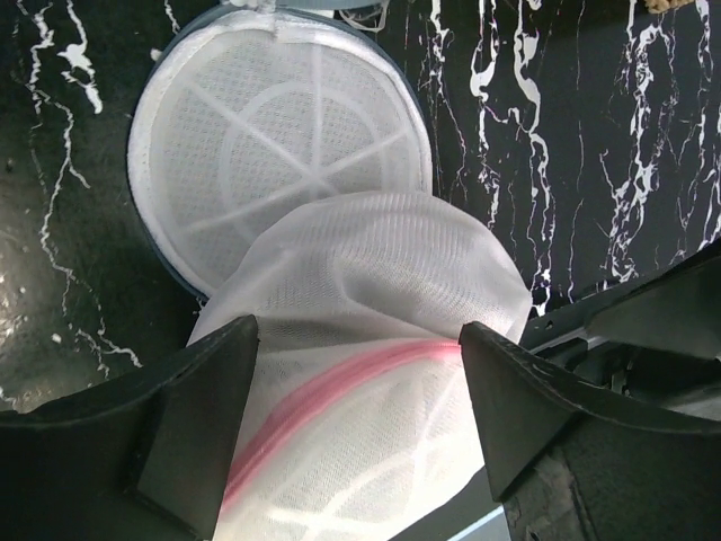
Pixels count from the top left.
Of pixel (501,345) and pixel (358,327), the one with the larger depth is pixel (358,327).
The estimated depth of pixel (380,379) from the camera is 14.4 centimeters.
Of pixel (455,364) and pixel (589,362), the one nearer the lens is pixel (455,364).
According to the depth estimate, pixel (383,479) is 15.1 centimeters from the camera.
